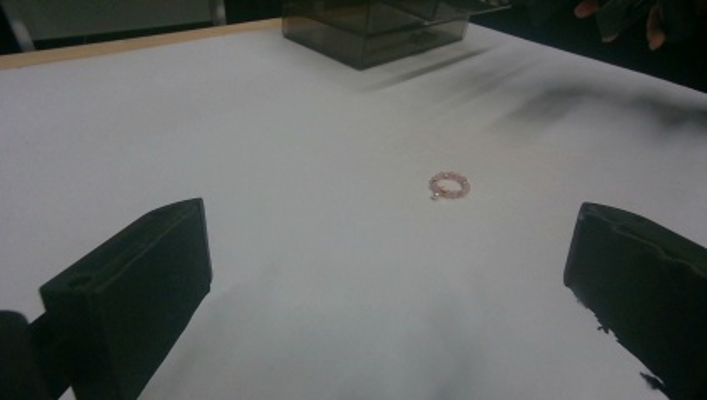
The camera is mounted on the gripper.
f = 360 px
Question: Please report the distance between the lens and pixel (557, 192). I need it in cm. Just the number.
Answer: 26.1

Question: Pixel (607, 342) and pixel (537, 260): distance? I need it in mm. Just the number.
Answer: 51

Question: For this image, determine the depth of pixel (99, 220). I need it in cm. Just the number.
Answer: 19.2

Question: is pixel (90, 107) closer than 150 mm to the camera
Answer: no

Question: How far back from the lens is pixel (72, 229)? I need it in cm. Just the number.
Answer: 18.6

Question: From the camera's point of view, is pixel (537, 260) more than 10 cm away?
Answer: yes

